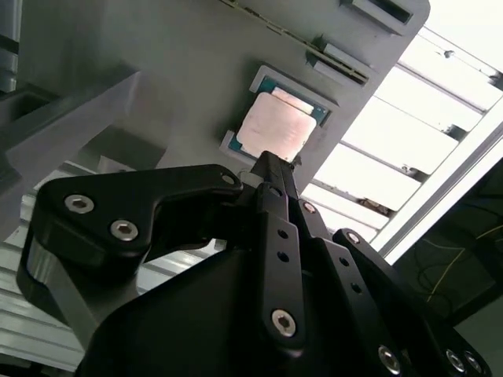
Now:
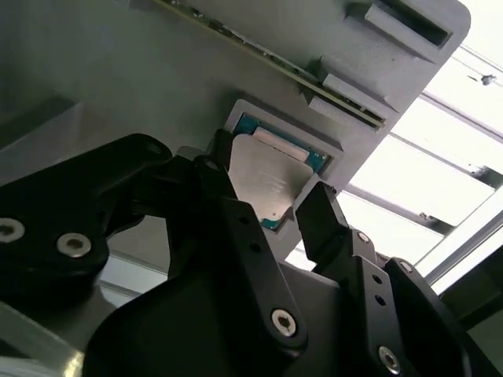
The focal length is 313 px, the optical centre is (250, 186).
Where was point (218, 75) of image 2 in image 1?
[246, 49]
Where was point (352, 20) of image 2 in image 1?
[344, 7]
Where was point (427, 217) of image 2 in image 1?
[408, 169]
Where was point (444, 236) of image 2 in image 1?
[422, 185]
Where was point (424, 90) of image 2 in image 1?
[402, 61]
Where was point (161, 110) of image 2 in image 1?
[202, 76]
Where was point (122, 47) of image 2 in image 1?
[176, 27]
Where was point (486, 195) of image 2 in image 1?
[452, 147]
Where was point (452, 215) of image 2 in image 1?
[427, 166]
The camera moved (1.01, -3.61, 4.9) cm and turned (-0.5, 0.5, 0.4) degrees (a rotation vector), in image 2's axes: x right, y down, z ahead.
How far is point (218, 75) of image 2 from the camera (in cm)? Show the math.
Same point in image 1: (246, 49)
Lens distortion: small
Corrected for the turn = (246, 49) rotated by (0.5, -0.5, -0.4) degrees = (242, 46)
Shift in y = 46 − 75 = -29 px
Pixels from centre = 46 − 186 = -140 px
Depth = (focal length × move down − pixels from centre × move ahead) ÷ shift = (313 × (-3.61) − (-140) × 4.9) ÷ (-29) = (-1129.93 − (-686)) ÷ (-29) = -443.93 ÷ (-29) = 15.3 cm
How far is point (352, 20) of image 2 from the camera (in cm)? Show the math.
Same point in image 1: (344, 7)
Lens distortion: small
Corrected for the turn = (344, 7) rotated by (0.5, -0.5, -0.4) degrees = (340, 3)
Shift in y = 3 − 20 = -17 px
Pixels from centre = 3 − 186 = -183 px
Depth = (focal length × move down − pixels from centre × move ahead) ÷ shift = (313 × (-3.61) − (-183) × 4.9) ÷ (-17) = (-1129.93 − (-896.7)) ÷ (-17) = -233.23 ÷ (-17) = 13.7 cm
